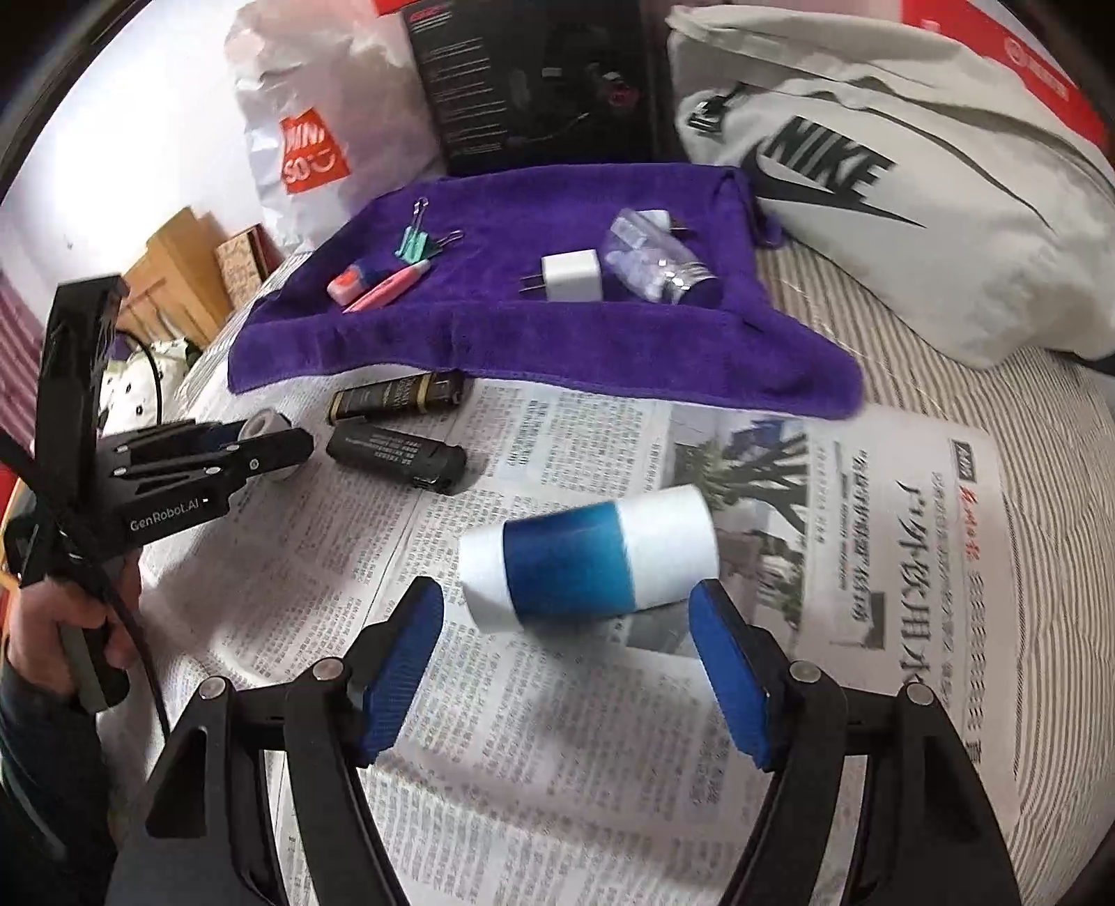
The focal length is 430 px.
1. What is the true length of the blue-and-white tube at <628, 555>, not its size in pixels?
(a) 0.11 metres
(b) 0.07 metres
(b)
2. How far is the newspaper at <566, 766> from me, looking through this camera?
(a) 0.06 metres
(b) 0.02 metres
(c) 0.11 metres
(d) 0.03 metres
(c)
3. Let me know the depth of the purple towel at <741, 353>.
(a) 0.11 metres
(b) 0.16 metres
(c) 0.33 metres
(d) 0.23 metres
(b)
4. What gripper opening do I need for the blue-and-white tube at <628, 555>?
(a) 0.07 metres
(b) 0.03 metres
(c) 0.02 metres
(b)
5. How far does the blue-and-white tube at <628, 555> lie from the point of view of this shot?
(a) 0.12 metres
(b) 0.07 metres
(a)
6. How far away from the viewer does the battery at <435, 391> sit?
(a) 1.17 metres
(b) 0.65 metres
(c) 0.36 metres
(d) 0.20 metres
(d)
